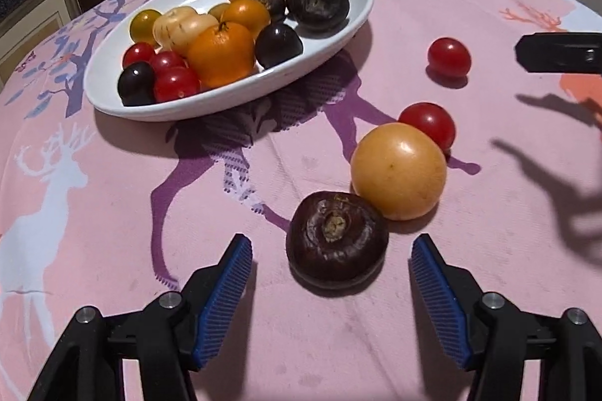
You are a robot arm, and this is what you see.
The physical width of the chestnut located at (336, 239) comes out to 4.0 centimeters.
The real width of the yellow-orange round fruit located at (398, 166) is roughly 4.3 centimeters.
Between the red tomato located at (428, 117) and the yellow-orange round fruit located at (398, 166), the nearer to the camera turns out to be the yellow-orange round fruit.
